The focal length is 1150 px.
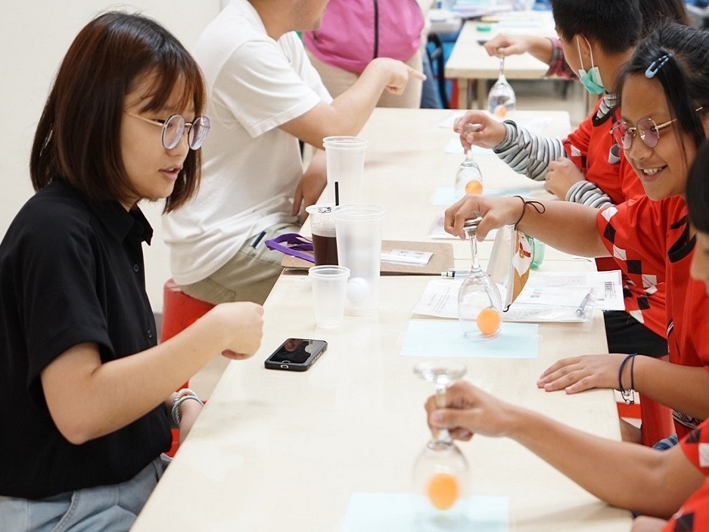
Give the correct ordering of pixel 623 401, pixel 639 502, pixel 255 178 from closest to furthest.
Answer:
pixel 639 502, pixel 623 401, pixel 255 178

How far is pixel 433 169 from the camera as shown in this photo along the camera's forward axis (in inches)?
127

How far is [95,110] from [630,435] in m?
1.18

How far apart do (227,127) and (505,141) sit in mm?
740

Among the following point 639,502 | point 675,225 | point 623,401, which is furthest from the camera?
point 623,401

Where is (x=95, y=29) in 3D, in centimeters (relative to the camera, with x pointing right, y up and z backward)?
(-39, 36, -178)

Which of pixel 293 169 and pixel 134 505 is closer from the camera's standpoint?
pixel 134 505

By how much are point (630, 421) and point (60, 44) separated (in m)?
2.49

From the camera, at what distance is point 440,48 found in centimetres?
648

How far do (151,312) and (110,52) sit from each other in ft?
1.49

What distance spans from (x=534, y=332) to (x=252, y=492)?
737mm

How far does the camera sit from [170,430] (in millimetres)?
1944

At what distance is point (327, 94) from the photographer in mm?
3448

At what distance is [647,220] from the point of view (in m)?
2.19

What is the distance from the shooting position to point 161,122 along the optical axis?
181cm

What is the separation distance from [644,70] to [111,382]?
3.34 feet

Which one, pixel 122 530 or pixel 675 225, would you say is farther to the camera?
pixel 675 225

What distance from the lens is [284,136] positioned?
10.3 feet

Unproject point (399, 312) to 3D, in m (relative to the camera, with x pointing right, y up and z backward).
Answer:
(0.09, -0.09, -2.15)

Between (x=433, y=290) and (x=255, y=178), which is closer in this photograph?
(x=433, y=290)

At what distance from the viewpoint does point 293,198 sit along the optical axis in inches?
126

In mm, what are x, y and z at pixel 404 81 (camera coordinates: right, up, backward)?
(149, 547, -3407)

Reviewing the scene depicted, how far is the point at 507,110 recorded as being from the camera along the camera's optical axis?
12.7 ft
